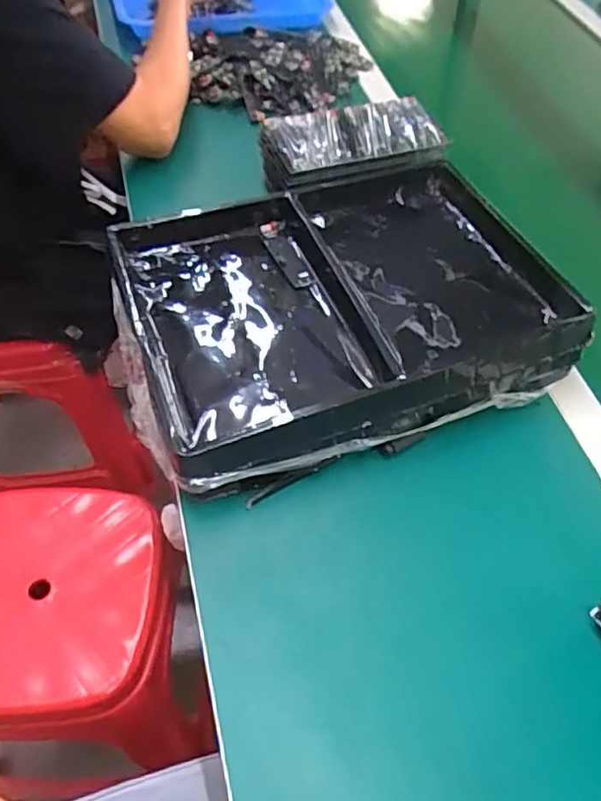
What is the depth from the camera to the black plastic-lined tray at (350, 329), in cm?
59.2
